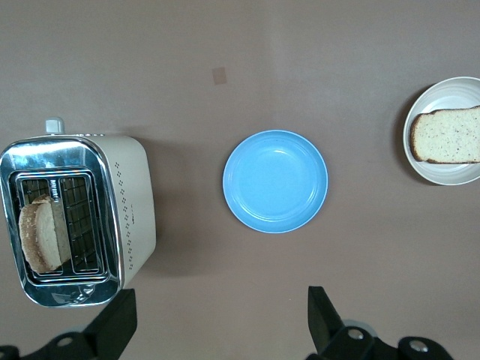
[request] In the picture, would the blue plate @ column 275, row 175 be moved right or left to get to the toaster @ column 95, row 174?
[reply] left
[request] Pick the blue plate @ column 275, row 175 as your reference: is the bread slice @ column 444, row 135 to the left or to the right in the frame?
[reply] right
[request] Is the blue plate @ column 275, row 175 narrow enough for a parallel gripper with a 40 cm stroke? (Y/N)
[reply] Y.
